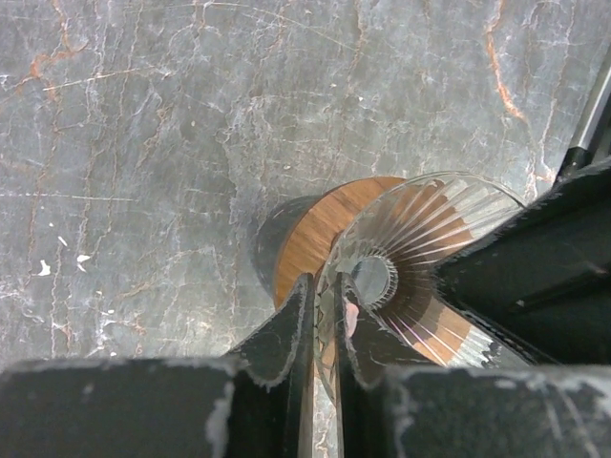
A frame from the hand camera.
### From the camera's viewpoint, is pixel (203,75) closer in than pixel (500,264)? True or false?
false

### pixel (38,268) further than 10 centimeters from cam
True or false?
true

### What's the z-distance of pixel (476,243) from the camera?
about 12.9 centimeters

